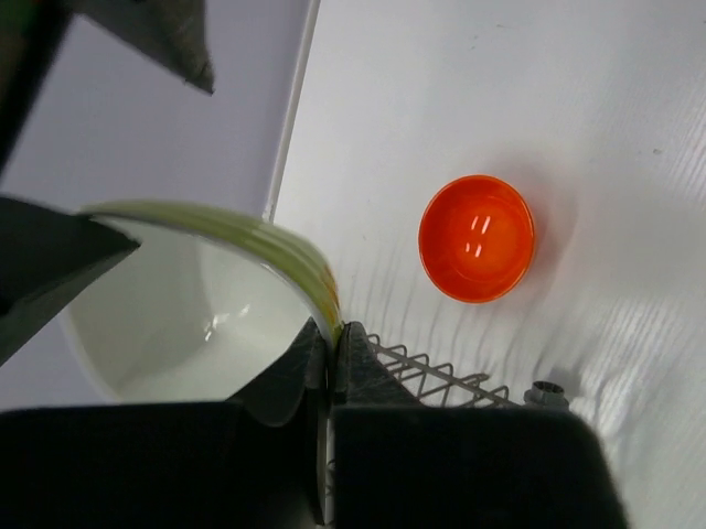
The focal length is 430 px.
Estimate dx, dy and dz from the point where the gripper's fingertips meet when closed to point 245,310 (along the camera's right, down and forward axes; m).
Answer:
(-0.044, 0.002, 0.046)

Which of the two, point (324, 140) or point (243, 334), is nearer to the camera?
point (243, 334)

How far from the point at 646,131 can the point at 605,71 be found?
0.062 metres

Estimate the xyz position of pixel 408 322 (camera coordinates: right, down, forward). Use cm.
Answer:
(6.1, 6.0, 50.1)

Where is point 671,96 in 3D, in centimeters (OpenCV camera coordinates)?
(23.3, -12.9, 31.6)

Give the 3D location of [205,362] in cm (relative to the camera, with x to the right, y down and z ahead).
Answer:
(-6.5, 4.0, 18.6)

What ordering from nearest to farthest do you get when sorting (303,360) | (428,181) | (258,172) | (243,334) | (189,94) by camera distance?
(303,360), (243,334), (428,181), (189,94), (258,172)

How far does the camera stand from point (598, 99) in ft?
1.150

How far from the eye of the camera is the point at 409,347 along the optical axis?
50.1 centimetres

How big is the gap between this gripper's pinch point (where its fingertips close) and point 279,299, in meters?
0.053

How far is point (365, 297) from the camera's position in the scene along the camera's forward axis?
1.790 feet

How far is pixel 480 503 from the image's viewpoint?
29 mm

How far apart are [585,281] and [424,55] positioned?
0.951 feet

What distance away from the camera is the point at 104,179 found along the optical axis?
516 millimetres

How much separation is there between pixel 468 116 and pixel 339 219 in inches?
8.41

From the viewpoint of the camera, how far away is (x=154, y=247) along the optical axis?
6.71 inches

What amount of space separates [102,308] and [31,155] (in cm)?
41.4

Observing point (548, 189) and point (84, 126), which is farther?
point (84, 126)

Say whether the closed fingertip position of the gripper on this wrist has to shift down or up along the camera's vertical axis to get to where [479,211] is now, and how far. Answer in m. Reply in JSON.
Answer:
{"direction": "up", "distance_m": 0.072}

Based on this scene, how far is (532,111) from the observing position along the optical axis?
1.274ft

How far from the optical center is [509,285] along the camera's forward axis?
359 mm

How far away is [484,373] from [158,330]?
34.3cm

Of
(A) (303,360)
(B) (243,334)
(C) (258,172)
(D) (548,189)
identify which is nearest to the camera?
(A) (303,360)

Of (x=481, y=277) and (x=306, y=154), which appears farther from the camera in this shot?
(x=306, y=154)

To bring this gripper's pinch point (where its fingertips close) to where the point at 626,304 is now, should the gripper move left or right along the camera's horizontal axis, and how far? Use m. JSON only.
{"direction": "right", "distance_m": 0.223}

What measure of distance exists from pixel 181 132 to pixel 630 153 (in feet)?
1.647

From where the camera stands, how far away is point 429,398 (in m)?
0.473
